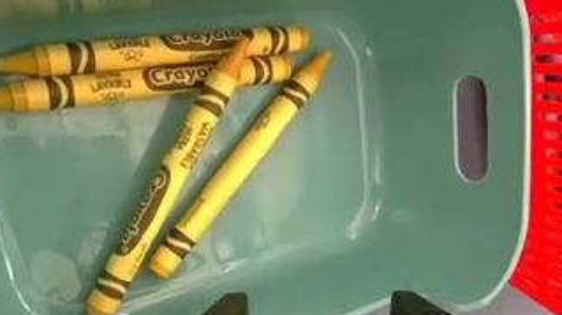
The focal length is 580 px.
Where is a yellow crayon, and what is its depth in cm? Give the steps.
Location: (279, 113)
Opposite edges: (155, 273), (327, 52)
Size in the image = √((327 − 155)² + (273 − 52)²) = 280 px
Actual size ≈ 9.2 cm
Depth = focal length × actual size ÷ size in the image = 580 × 9.2 ÷ 280 = 19.1 cm
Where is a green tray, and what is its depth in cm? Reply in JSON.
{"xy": [356, 219], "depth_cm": 21.6}
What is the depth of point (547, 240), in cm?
23.2
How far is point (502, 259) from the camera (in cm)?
17.9
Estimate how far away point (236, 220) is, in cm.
19.2
